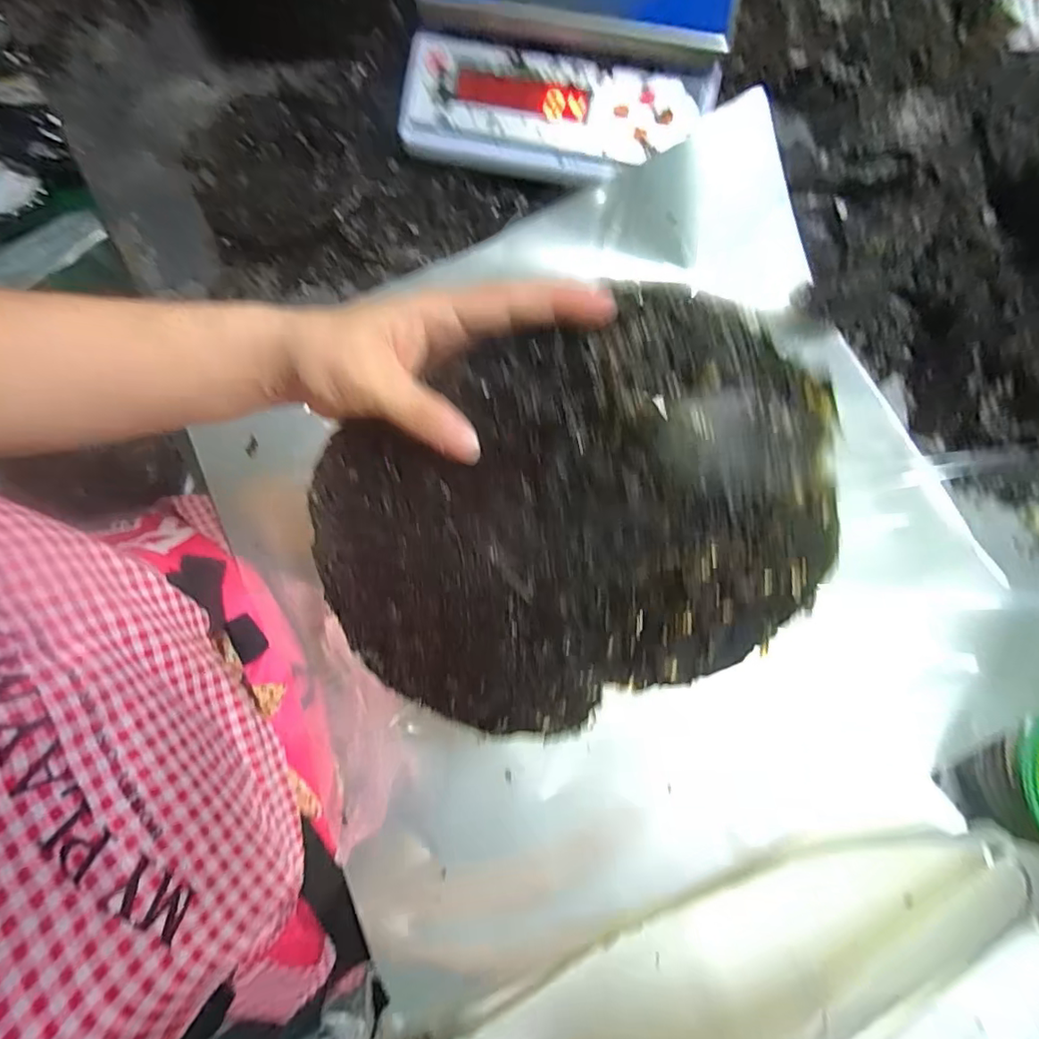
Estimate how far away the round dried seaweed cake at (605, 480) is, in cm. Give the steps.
Edge pixels: (308, 513), (839, 513)
Physical size: about 27.4 cm
Size in pixels = 839 - 308 = 531 px
Focal length: about 540 px
Depth = focal length * physical size / size in pixels = 540 * 27.4 / 531 = 27.9 cm
